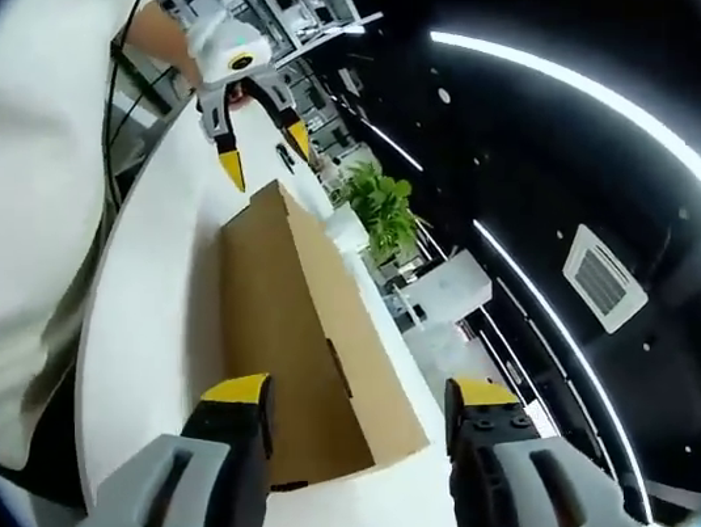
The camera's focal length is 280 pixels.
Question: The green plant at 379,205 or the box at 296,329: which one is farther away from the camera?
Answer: the green plant

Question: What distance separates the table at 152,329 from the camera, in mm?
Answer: around 145 mm

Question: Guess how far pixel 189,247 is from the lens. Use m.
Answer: around 0.233 m

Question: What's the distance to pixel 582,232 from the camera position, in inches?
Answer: around 70.2 in

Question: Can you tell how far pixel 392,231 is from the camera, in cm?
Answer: around 91.3 cm

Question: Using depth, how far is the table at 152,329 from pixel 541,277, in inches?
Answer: around 163.7 in

